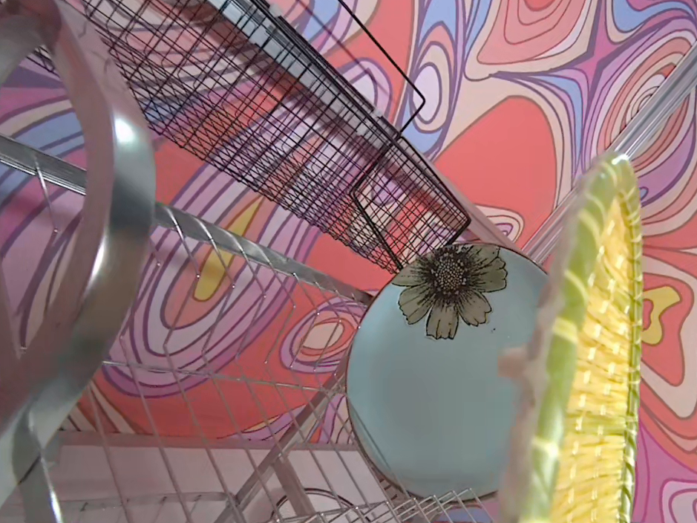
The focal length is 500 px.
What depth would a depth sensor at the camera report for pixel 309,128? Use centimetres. 58.3
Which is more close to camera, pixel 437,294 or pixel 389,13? pixel 437,294
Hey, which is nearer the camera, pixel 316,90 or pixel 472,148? pixel 316,90
